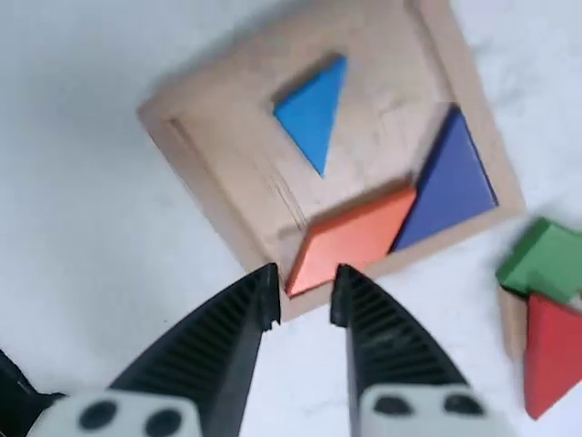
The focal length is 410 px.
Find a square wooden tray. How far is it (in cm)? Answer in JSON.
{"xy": [173, 137], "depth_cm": 16.8}
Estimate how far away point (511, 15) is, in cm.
15.3
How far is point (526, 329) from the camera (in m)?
0.198
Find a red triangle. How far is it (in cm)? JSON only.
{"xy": [549, 351], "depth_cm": 19.8}
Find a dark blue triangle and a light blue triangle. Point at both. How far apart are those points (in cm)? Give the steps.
Dark blue triangle: at (450, 183), depth ≈ 17.2 cm
Light blue triangle: at (314, 114), depth ≈ 15.8 cm
Offset across the image ≈ 6.3 cm
Depth offset = 17.2 − 15.8 = 1.4 cm
Total distance = √(offset across the image² + depth offset²) = √(6.3² + 1.4²) = 6.5 cm
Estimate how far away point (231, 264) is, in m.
0.196
